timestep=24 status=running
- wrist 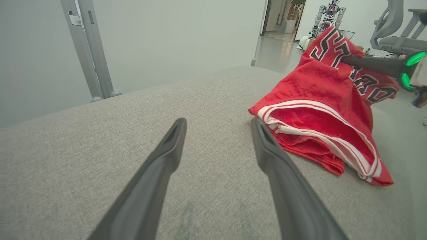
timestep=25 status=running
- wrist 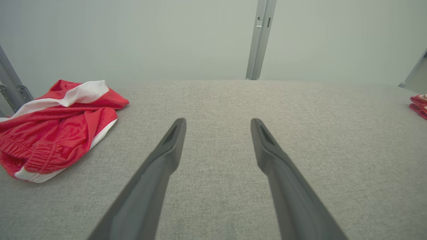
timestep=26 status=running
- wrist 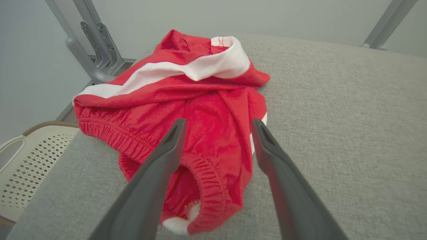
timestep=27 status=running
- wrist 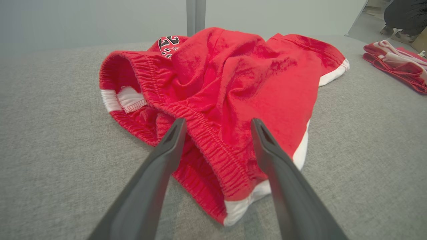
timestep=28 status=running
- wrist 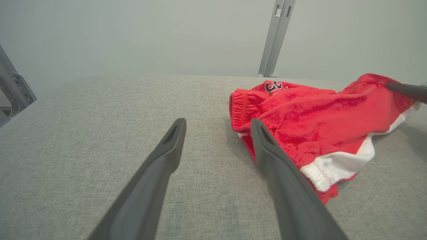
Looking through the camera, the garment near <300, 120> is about 0.19 m away.
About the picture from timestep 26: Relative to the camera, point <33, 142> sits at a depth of 0.42 m.
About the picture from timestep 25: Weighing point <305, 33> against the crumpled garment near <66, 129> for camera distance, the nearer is the crumpled garment near <66, 129>.
